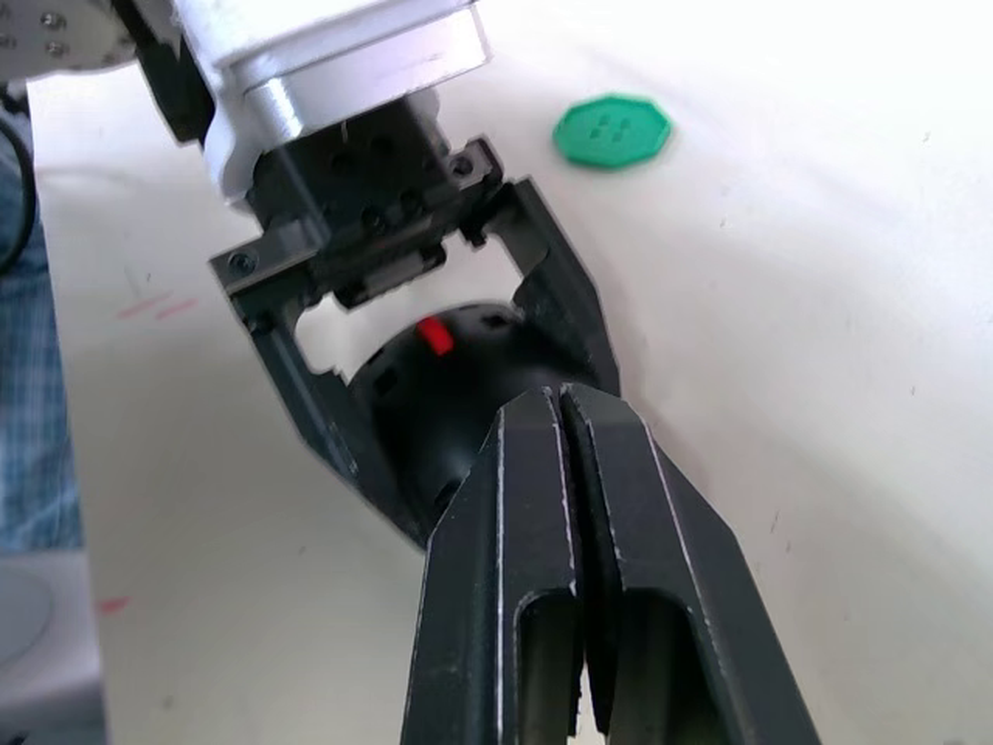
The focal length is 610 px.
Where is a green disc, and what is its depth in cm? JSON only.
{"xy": [612, 131], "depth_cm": 26.9}
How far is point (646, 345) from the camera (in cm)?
20.3
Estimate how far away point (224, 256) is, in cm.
14.7
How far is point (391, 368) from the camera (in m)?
0.176
